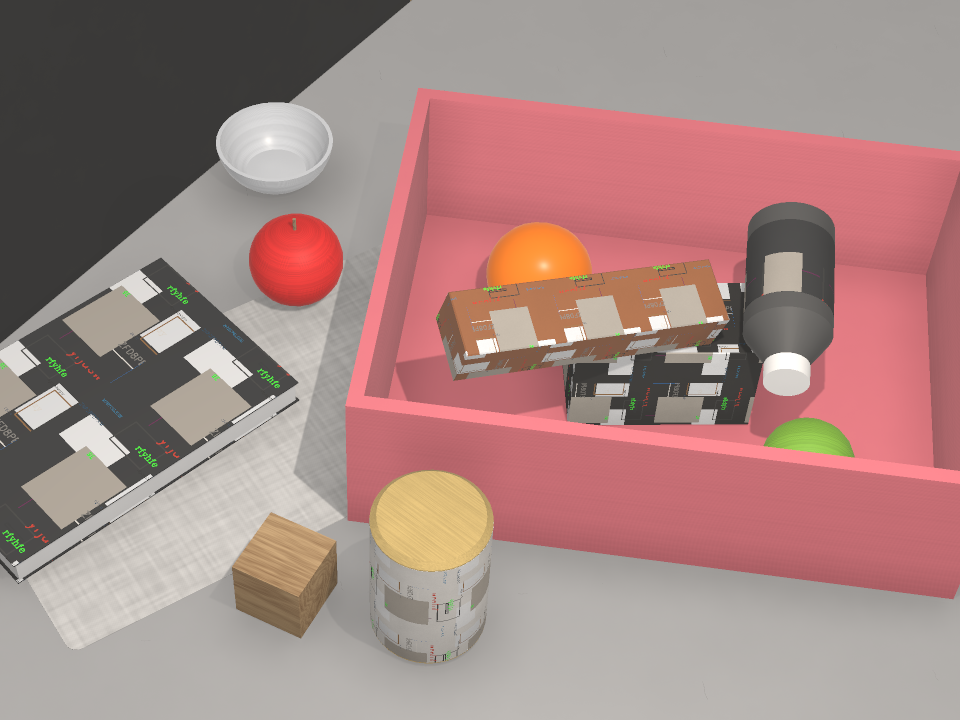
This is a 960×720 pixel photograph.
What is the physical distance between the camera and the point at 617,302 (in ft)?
3.880

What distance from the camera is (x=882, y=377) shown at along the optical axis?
131.9 cm

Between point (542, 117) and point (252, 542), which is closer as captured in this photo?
point (252, 542)

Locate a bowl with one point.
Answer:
[274, 147]

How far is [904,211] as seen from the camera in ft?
4.405

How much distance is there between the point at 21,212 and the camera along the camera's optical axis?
1725mm

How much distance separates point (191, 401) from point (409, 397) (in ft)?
0.496

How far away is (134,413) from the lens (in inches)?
49.11

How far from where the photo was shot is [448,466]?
1.163m

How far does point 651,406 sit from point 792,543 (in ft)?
0.484

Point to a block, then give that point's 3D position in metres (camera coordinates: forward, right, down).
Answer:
(285, 574), at (1.135, -0.120, 0.132)

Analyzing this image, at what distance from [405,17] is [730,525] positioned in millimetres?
602

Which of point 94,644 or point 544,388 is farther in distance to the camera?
point 544,388

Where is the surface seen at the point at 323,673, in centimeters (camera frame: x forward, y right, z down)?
(114.5, -9.7, 19.5)

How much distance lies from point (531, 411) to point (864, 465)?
0.261 m

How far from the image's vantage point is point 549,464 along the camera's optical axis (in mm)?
1149

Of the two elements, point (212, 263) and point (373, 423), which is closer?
point (373, 423)

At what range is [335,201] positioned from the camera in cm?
141.7

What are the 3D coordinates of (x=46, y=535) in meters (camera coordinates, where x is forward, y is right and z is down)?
(1.179, -0.278, 0.112)
